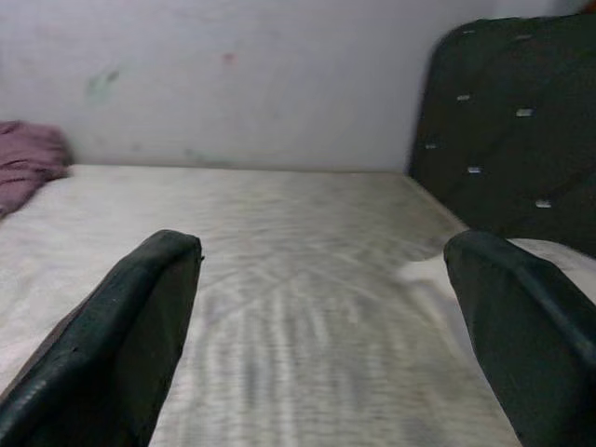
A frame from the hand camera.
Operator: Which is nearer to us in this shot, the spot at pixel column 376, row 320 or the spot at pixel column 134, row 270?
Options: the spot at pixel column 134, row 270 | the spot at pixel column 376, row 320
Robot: the spot at pixel column 134, row 270
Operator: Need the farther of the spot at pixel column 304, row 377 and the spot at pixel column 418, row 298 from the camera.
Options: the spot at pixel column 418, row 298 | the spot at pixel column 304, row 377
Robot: the spot at pixel column 418, row 298
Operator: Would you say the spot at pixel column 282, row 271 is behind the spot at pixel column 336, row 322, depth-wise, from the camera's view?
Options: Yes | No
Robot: Yes
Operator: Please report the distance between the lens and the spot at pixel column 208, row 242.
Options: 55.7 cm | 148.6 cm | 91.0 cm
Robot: 91.0 cm
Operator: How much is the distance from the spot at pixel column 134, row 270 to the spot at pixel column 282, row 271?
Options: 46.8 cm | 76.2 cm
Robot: 76.2 cm
